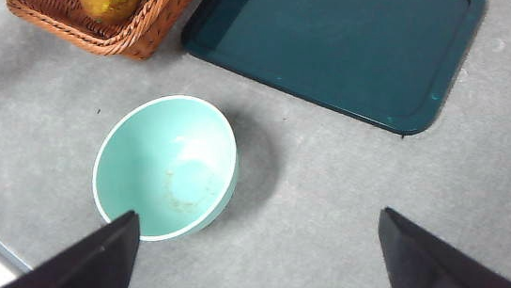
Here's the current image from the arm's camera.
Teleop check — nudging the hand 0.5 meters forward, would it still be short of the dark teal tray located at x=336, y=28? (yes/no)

no

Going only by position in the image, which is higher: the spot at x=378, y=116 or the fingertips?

the spot at x=378, y=116

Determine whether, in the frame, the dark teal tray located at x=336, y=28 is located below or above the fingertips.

above

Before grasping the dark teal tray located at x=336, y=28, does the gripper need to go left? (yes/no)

no

